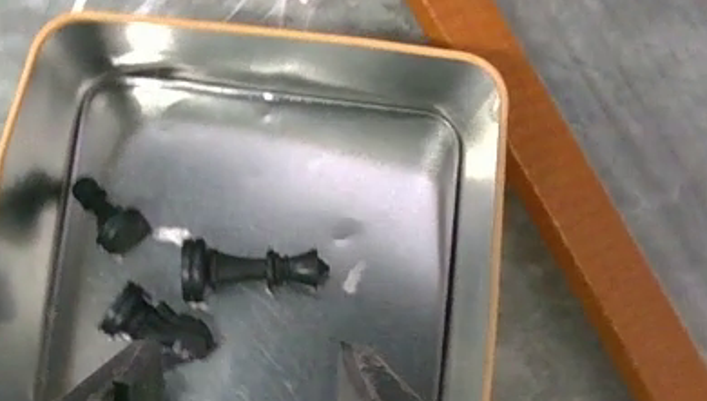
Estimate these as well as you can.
lens-to-surface at (677, 325) distance: 21.4 cm
point-to-point distance the surface at (570, 195)–the surface at (677, 325): 4.4 cm
camera depth of the surface at (655, 234): 24.2 cm
dist the surface at (229, 282) to the surface at (196, 95): 5.7 cm
depth reading for the surface at (570, 195): 21.8 cm
distance camera to the surface at (38, 184): 20.5 cm
the surface at (229, 282) z distance from camera: 22.3 cm
camera range to the surface at (196, 95): 23.4 cm
